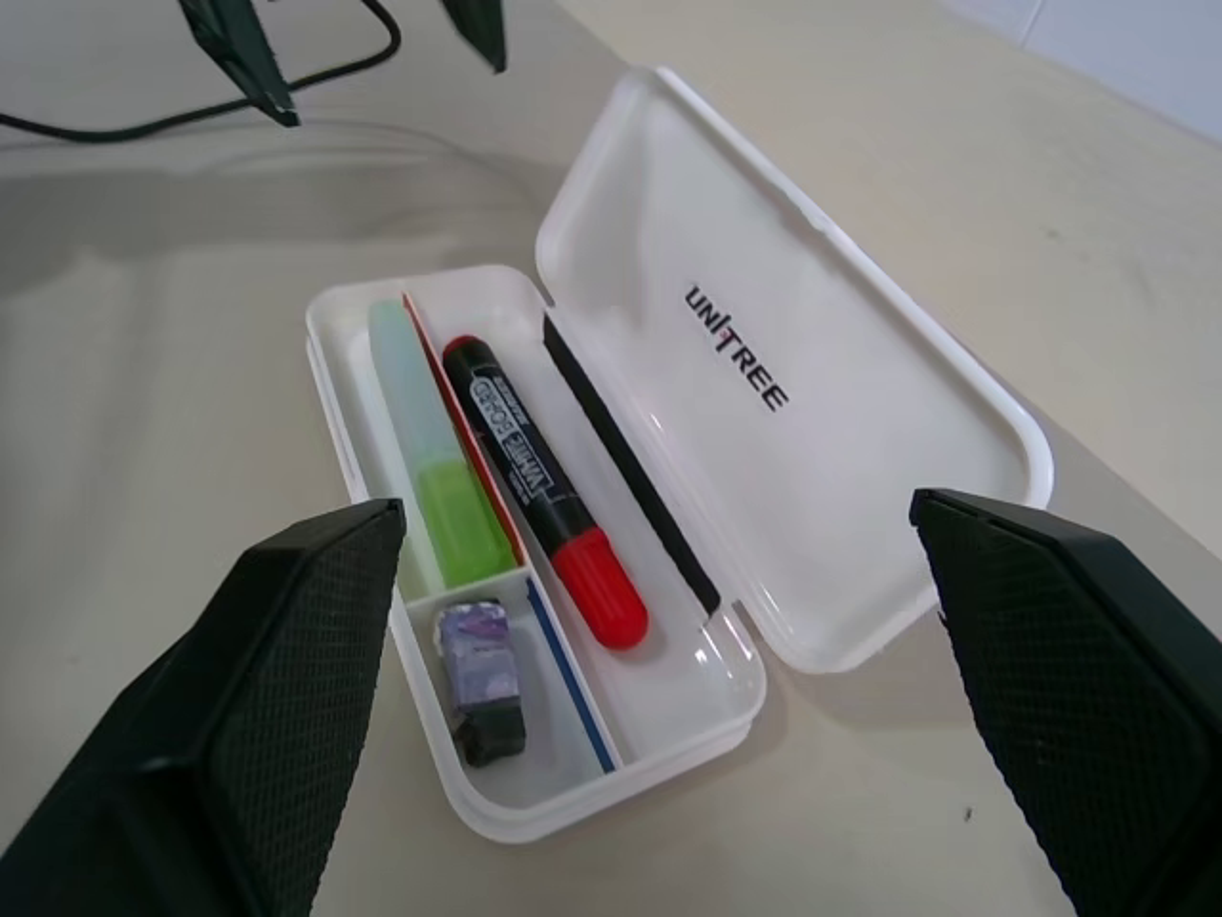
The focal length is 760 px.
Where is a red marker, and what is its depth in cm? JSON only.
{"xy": [566, 530], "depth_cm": 21.3}
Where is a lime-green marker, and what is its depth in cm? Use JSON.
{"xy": [468, 539], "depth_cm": 20.2}
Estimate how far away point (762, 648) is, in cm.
21.5
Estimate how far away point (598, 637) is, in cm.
20.3
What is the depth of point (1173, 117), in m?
0.528
